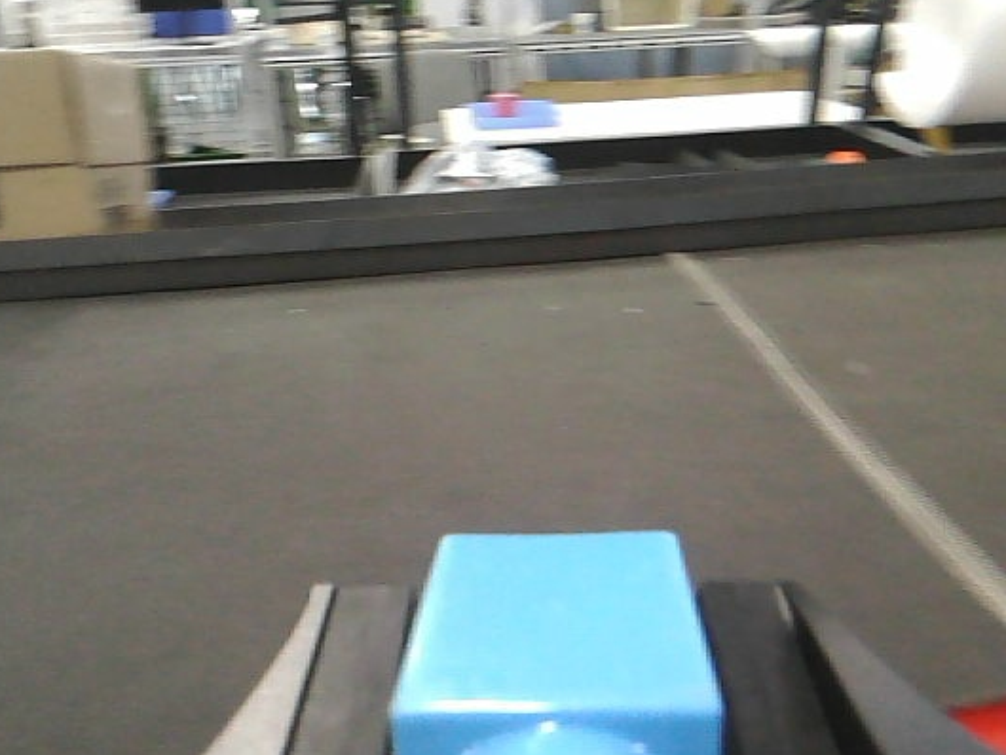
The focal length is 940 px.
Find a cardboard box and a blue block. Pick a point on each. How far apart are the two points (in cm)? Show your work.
Cardboard box: at (27, 107), depth: about 112.3 cm
Blue block: at (558, 721), depth: about 8.3 cm
Offset in the image plane: about 71.8 cm
Depth offset = 112.3 - 8.3 = 104.0 cm
Distance = sqrt(offset in the image plane^2 + depth offset^2) = sqrt(71.8^2 + 104.0^2) = 126.4 cm
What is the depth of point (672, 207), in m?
1.260
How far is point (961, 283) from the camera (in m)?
1.113
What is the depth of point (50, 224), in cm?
122.2
